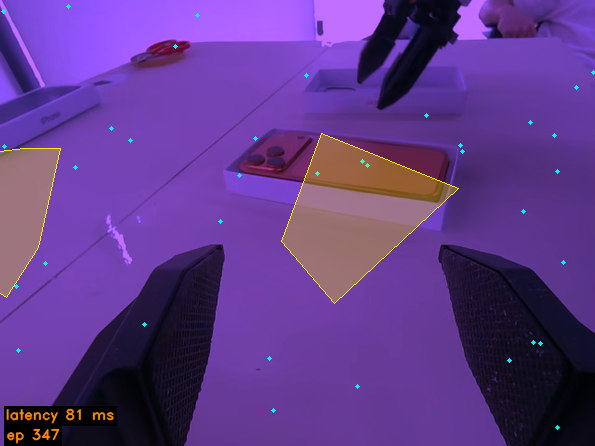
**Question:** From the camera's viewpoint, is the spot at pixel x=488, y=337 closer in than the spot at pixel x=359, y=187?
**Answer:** yep

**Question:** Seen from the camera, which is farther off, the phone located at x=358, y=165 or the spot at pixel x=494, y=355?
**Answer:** The phone located at x=358, y=165 lies farther out.

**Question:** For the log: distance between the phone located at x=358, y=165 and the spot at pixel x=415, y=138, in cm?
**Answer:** Around 10.2 cm.

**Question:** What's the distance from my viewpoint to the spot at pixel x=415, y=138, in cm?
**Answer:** It's roughly 35.7 cm from the lens.

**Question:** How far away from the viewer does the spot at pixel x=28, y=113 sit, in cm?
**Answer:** The depth is 46.0 cm.

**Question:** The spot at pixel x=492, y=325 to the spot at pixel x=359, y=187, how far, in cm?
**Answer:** I get 19.6 cm.

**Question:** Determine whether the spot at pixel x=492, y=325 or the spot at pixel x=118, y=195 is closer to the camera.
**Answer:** The spot at pixel x=492, y=325.

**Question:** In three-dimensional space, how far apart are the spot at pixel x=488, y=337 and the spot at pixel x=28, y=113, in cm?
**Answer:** They're about 56.8 cm apart.

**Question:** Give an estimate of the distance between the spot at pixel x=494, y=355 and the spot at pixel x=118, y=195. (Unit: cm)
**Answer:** approx 33.2 cm

